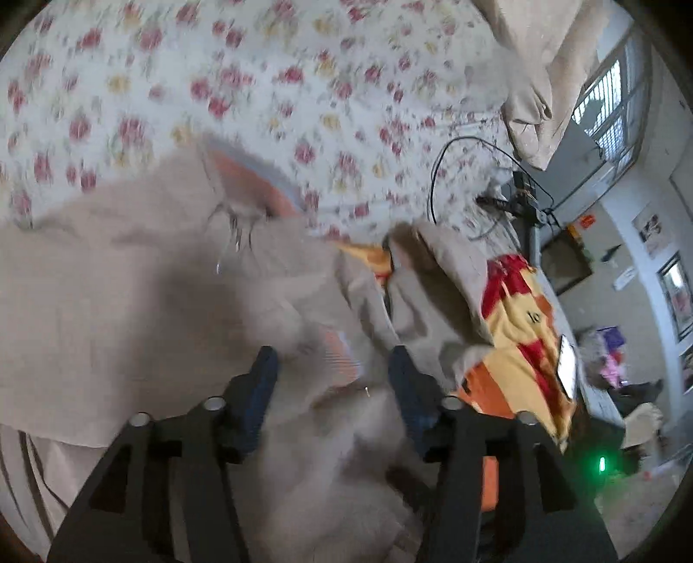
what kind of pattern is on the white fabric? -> a floral print
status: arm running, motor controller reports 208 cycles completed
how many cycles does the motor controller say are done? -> the motor controller reports 208 cycles completed.
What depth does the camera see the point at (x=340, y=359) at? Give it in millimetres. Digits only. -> 265
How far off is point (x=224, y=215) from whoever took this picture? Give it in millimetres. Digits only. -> 249
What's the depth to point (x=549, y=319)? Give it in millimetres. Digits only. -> 417
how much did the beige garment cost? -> can't tell from the photo
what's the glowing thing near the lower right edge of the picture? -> a small green light
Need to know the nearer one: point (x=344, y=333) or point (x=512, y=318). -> point (x=344, y=333)
